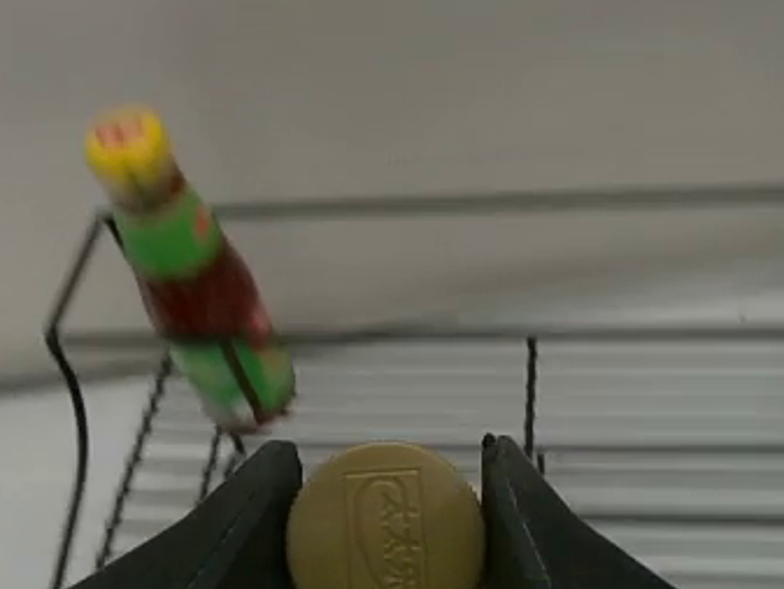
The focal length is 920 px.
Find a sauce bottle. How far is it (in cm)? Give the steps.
Location: (201, 296)
Opposite edges: (143, 291), (232, 246)
Size in the image = sqrt((232 - 143)^2 + (291 - 246)^2) = 100 px
Physical size ≈ 4.3 cm
Distance from the camera = focal length * physical size / size in the image = 920 * 4.3 / 100 = 39.6 cm
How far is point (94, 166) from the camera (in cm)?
35.3
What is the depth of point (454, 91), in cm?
56.5
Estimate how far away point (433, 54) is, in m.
0.543
